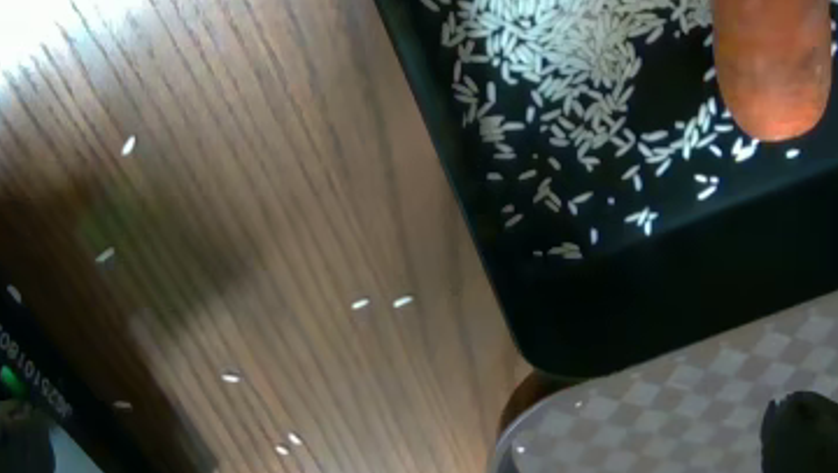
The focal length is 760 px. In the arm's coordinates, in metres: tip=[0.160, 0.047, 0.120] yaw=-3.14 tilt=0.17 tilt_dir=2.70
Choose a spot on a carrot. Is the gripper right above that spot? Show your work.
Carrot: pixel (771, 29)
Spot straight below the gripper: (332, 50)
Error right in the picture ≈ 0.108 m
Error up in the picture ≈ 0.014 m
Picture right, in the arm's axes = (cos(yaw), sin(yaw)) = (cos(-3.14), sin(-3.14)) = (-1.000, -0.002)
Picture up, in the arm's axes = (-sin(yaw), cos(yaw)) = (0.002, -1.000)
Move = error right × picture right + error up × picture up = 0.108 × (-1.000, -0.002) + 0.014 × (0.002, -1.000) = (-0.108, -0.014) m
New position = tip + move = (0.160, 0.047) + (-0.108, -0.014) = (0.052, 0.033) m
Length of the move = √((-0.108)² + (-0.014)²) = 0.109 m
Lined up (within 0.02 m)? 0.109 ≥ 0.02, so no
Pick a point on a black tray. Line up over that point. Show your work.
Black tray: pixel (829, 215)
Spot straight below the gripper: (332, 50)
Error right in the picture ≈ 0.157 m
Error up in the picture ≈ -0.057 m
Picture right, in the arm's axes = (cos(yaw), sin(yaw)) = (cos(-3.14), sin(-3.14)) = (-1.000, -0.002)
Picture up, in the arm's axes = (-sin(yaw), cos(yaw)) = (0.002, -1.000)
Move = error right × picture right + error up × picture up = 0.157 × (-1.000, -0.002) + (-0.057) × (0.002, -1.000) = (-0.157, 0.057) m
New position = tip + move = (0.160, 0.047) + (-0.157, 0.057) = (0.003, 0.104) m
Length of the move = √((-0.157)² + 0.057²) = 0.167 m
Already lined up (within 0.02 m)? 0.167 ≥ 0.02, so no
